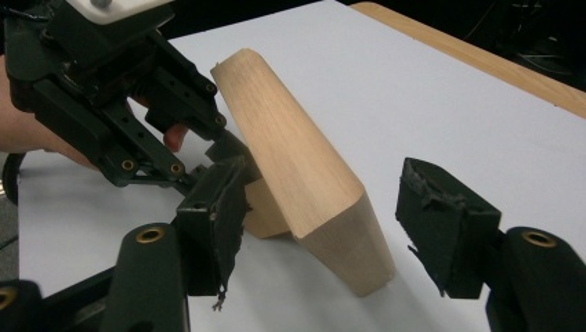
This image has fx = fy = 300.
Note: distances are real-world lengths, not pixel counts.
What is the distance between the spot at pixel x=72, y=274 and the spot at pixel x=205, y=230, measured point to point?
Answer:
20.1 cm
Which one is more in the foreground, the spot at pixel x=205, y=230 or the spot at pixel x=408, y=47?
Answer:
the spot at pixel x=205, y=230
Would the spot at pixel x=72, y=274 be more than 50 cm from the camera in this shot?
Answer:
no
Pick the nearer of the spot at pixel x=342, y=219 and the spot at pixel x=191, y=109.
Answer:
the spot at pixel x=342, y=219
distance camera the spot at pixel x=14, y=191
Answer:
26.0 cm
